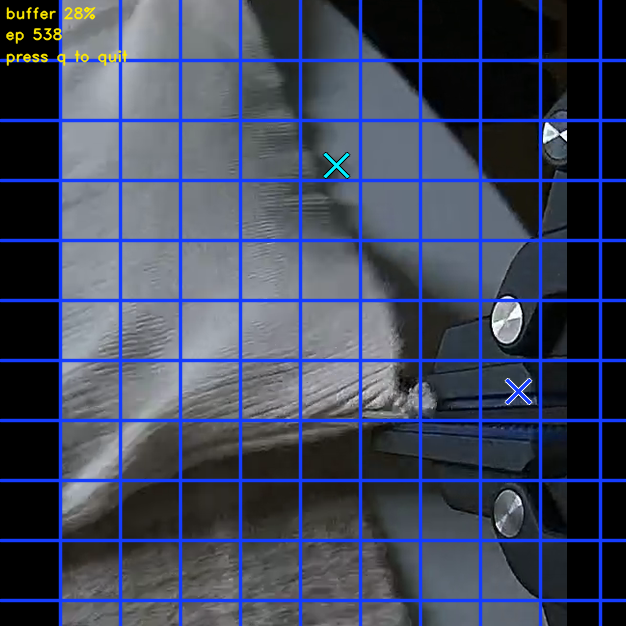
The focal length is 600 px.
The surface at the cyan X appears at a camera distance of 0.216 meters.
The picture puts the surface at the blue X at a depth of 0.083 meters.
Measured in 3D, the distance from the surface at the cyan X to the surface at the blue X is 0.149 meters.
